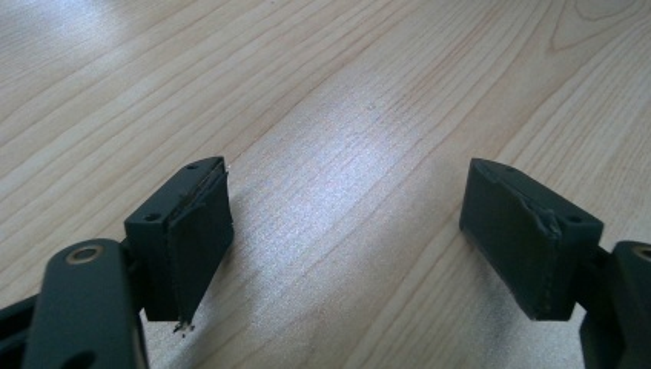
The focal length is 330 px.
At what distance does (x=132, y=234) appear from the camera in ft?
0.204

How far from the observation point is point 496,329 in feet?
0.303

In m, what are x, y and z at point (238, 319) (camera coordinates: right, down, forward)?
(-0.024, 0.037, 0.092)

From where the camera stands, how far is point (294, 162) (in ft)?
0.375

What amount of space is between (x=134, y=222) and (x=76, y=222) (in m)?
0.060

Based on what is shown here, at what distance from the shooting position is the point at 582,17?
0.488ft

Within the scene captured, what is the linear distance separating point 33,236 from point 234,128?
70 millimetres

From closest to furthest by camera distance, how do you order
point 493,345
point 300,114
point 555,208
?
point 555,208
point 493,345
point 300,114

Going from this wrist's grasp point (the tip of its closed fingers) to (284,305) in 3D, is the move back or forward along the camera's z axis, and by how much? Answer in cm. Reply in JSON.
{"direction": "back", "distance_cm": 1.7}

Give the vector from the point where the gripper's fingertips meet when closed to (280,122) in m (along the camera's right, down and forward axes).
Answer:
(-0.026, -0.025, 0.010)

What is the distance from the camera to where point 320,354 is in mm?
89

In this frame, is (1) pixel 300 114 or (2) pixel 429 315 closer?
(2) pixel 429 315

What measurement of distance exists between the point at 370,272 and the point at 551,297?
1.77 inches

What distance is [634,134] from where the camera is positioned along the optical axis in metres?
0.122

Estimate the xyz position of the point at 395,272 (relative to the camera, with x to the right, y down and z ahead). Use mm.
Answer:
(21, 26, 99)

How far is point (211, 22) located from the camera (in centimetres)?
14.3

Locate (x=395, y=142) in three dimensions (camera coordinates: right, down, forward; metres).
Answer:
(0.025, -0.015, 0.118)

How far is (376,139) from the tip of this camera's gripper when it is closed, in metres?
0.021

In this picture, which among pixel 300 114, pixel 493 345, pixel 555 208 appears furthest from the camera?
pixel 300 114

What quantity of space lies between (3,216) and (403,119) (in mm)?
135

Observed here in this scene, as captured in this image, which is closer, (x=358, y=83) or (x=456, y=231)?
(x=456, y=231)

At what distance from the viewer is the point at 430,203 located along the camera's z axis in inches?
4.27

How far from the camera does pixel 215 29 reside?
0.141m

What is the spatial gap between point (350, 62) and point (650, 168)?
114 millimetres

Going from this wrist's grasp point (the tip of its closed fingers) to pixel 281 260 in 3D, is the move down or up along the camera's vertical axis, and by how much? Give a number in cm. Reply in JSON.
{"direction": "down", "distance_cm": 2.1}

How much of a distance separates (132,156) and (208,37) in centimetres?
6.0

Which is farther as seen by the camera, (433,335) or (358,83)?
(358,83)
